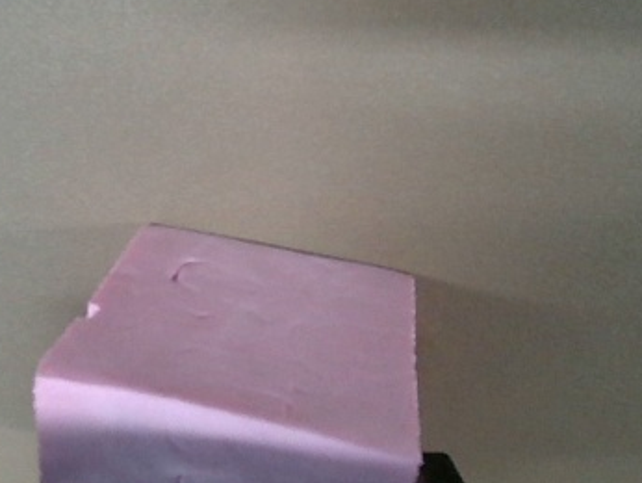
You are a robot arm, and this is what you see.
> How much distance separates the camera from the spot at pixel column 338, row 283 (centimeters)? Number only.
15.2
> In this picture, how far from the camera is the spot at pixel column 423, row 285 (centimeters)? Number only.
16.4
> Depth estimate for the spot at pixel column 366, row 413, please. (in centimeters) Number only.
11.6
